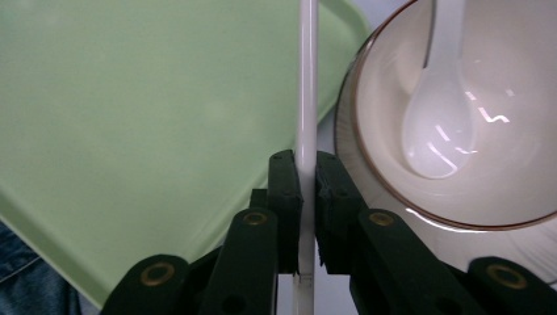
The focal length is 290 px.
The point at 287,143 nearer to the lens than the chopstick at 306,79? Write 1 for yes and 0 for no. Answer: 0
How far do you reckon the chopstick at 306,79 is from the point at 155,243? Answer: roughly 160 millimetres
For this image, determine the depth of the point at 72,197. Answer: roughly 201 millimetres
